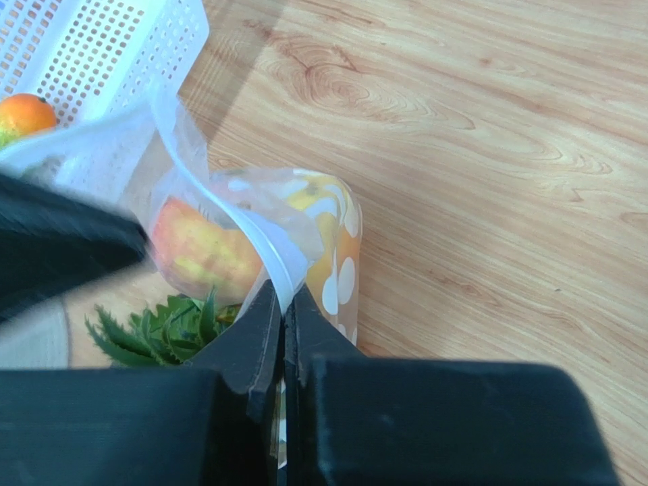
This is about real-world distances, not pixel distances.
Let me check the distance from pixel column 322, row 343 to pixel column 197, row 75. 39.1 centimeters
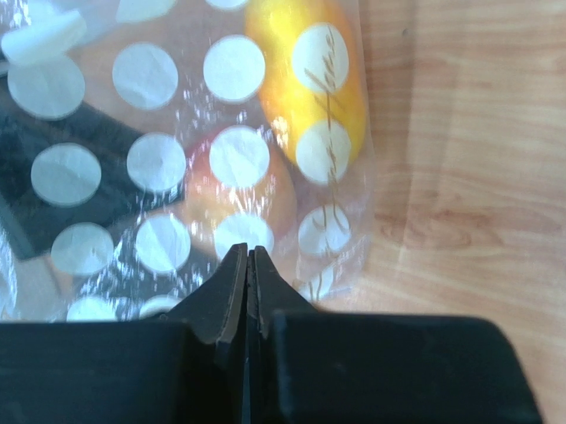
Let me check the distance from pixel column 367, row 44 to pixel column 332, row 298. 15.7 centimeters
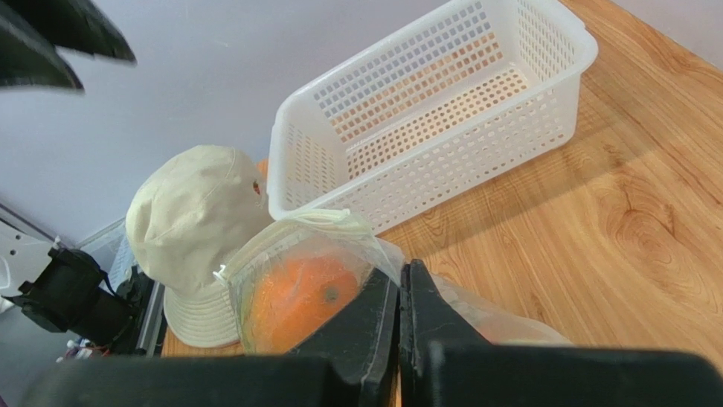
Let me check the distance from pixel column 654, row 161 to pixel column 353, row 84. 38.2 centimeters
